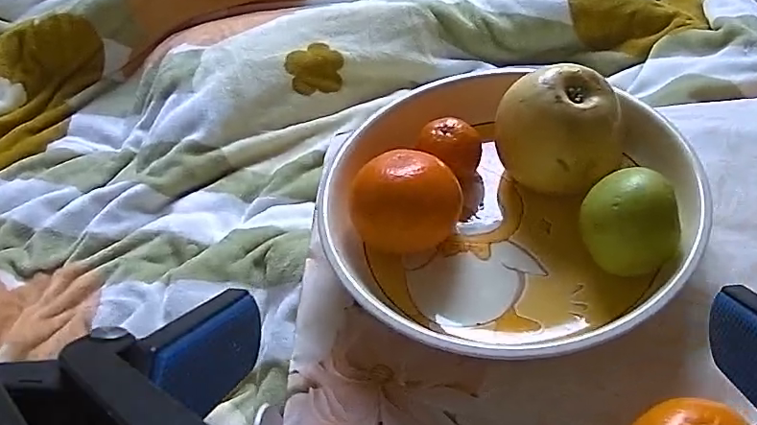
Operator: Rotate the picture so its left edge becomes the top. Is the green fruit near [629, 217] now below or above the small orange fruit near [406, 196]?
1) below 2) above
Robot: 1
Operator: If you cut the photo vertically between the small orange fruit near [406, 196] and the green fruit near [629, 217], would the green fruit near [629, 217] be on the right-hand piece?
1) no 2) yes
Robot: 2
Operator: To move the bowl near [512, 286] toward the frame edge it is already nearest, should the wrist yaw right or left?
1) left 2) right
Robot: 1
